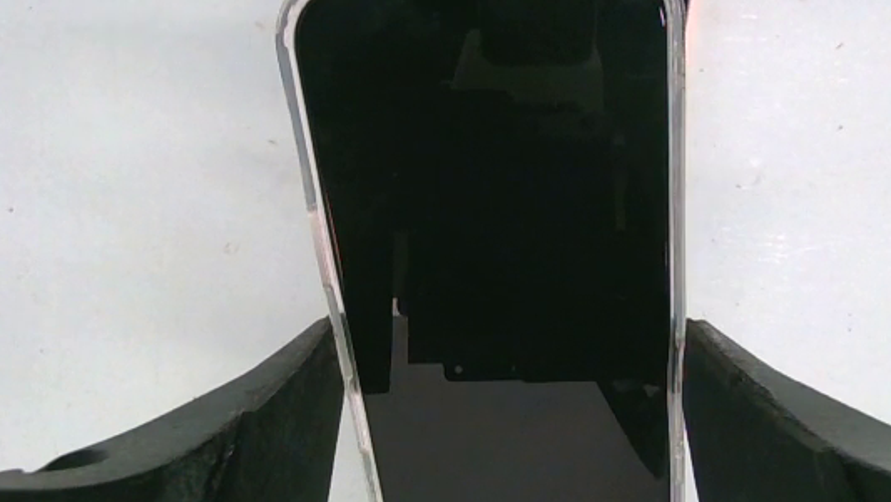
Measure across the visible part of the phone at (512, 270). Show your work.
Actual span ≈ 7.5 cm
Edge pixels: (324, 284), (681, 258)
Apparent span = sqrt((681 - 324)^2 + (284 - 258)^2) = 358 px
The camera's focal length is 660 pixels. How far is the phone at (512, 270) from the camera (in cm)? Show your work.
Depth = focal length * actual span / apparent span = 660 * 7.5 / 358 = 13.8 cm
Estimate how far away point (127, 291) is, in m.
0.330
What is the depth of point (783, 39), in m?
0.258
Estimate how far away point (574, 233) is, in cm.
13.5
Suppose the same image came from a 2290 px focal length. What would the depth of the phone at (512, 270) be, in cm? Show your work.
Depth = focal length * actual span / apparent span = 2290 * 7.5 / 358 = 48.0 cm
